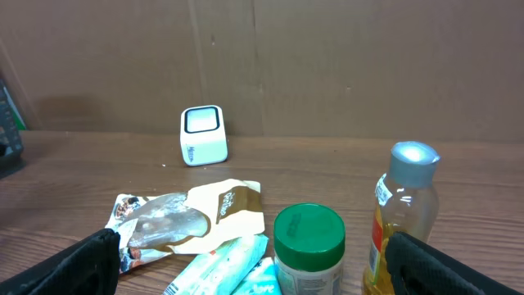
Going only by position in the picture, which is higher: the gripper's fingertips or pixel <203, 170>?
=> pixel <203, 170>
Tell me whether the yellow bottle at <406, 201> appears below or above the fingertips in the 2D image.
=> above
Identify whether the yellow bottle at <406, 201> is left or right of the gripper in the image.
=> right
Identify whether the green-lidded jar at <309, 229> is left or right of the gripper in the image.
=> right
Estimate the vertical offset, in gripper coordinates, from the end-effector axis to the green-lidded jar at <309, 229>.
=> down 0.098 m
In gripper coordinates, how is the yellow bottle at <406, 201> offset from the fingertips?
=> right 0.110 m; down 0.050 m; forward 0.093 m
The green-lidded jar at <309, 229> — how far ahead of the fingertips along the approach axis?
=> 0.118 m
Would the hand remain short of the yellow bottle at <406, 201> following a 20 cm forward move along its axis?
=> no
